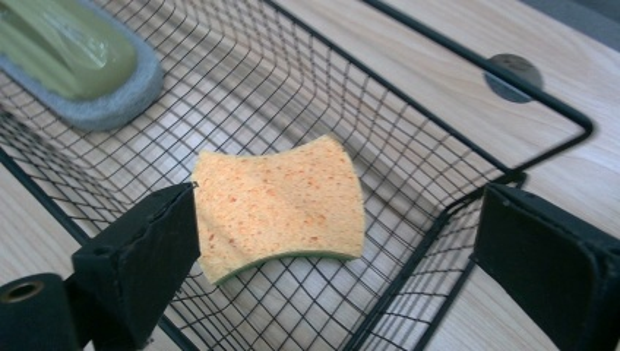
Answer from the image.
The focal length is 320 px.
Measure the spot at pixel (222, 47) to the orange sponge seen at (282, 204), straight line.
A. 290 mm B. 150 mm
B
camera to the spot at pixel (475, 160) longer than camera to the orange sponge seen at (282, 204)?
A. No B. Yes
B
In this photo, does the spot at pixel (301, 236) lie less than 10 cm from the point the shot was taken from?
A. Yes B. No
B
